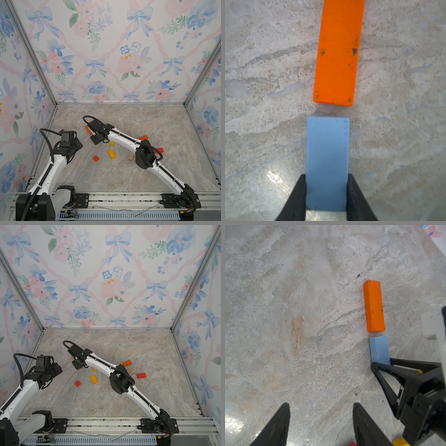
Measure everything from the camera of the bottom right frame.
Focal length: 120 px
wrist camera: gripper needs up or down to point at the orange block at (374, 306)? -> Up.
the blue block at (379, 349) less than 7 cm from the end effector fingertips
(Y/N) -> N.
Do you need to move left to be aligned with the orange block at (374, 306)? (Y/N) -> N.
